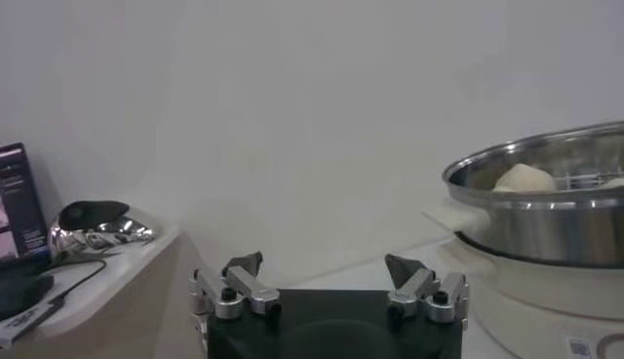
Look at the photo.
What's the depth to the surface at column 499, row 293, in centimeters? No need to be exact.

Maybe 37 cm.

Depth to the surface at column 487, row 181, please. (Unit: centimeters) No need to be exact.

The camera is 48 cm from the surface at column 487, row 181.

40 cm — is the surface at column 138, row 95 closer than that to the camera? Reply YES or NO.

NO

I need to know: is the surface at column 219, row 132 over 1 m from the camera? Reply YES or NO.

NO

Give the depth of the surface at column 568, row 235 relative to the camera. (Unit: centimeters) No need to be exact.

28 cm, roughly.

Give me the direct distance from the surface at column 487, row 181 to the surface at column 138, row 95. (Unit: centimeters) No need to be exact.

Estimated: 67 cm.

